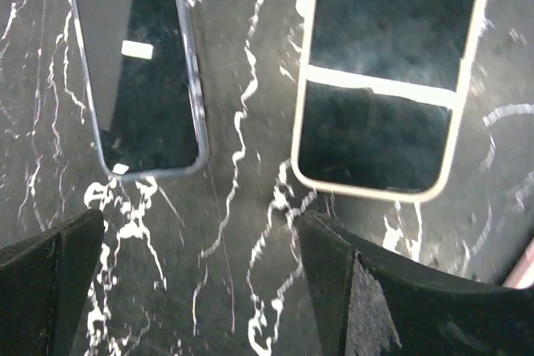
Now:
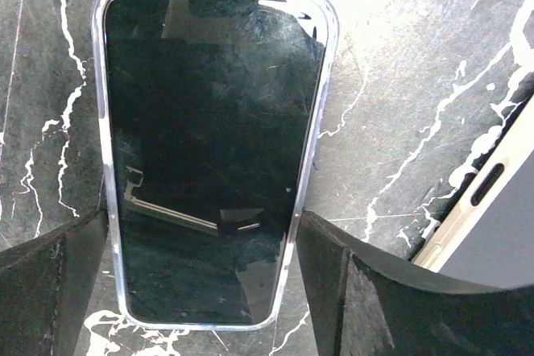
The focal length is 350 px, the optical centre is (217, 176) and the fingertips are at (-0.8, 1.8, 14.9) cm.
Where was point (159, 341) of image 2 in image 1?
[132, 216]
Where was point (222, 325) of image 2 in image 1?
[168, 171]
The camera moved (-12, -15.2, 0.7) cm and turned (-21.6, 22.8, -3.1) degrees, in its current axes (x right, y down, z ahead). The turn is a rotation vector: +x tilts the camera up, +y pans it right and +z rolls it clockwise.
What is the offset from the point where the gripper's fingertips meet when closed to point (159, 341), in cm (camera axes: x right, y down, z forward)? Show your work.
Same point in image 1: (132, 216)
Lens distortion: small
Corrected for the turn = (132, 216) rotated by (21.6, -22.8, 3.1) degrees = (-49, 63)
Shift in y = 63 - 341 = -278 px
Pixels from centre = 63 - 176 = -113 px
Depth = (focal length · move down - pixels from centre · move ahead) / shift = (350 · (-15.2) - (-113) · 0.7) / (-278) = (-5320 - (-79.1)) / (-278) = -5240.9 / (-278) = 18.9 cm
Right of the camera = (x - centre x) · depth / focal length = (159 - 217) · 18.9 / 350 = -3.1 cm
Down from the camera = (y - centre y) · depth / focal length = (341 - 176) · 18.9 / 350 = 8.9 cm
From the fingertips = (right, down, depth) - fingertips = (-3.1, 8.9, 18.9) - (-0.8, 1.8, 14.9) = (-2.3, 7.1, 4.0) cm
Between the fingers? no
